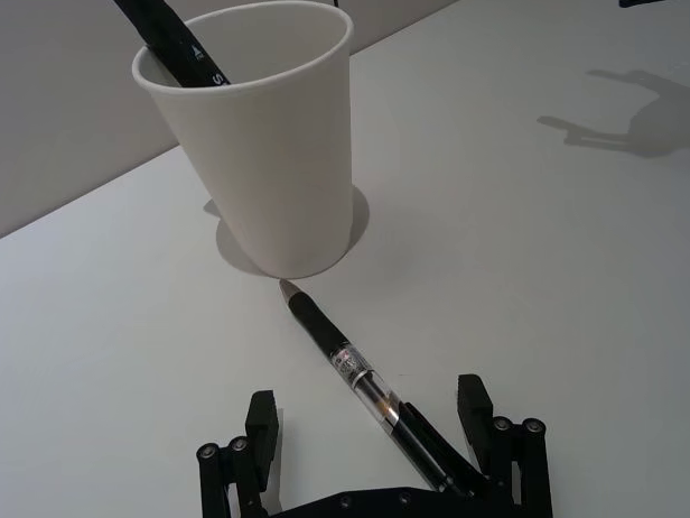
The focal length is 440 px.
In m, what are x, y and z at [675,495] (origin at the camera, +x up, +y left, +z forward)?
(-0.077, -0.108, 0.142)

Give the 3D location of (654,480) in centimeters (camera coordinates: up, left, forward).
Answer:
(-7.4, -10.3, 14.6)

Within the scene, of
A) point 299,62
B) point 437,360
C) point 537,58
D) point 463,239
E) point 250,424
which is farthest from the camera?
point 537,58

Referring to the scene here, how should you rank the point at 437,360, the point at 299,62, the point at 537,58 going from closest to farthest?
the point at 437,360 < the point at 299,62 < the point at 537,58

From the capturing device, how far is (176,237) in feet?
0.875

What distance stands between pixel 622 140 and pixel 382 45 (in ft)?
0.833

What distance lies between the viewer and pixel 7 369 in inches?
8.35

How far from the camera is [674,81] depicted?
32.7cm

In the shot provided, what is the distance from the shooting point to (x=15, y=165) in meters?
0.270

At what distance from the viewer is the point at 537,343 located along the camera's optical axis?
0.609ft

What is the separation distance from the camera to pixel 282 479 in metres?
0.161

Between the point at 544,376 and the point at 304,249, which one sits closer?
the point at 544,376

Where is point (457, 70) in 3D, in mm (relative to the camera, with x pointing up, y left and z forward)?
(165, -98, 380)

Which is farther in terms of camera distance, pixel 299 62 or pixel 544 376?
pixel 299 62

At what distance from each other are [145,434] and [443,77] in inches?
13.41

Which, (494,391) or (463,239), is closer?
(494,391)

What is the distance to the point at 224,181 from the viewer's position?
17.6 cm

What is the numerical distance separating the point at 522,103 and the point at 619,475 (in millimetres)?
263

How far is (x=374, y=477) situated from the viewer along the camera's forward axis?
157 mm

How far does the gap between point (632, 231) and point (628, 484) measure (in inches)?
5.11

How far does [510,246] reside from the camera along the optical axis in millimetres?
226

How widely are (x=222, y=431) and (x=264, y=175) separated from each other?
0.335ft

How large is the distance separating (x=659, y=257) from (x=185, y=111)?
220mm
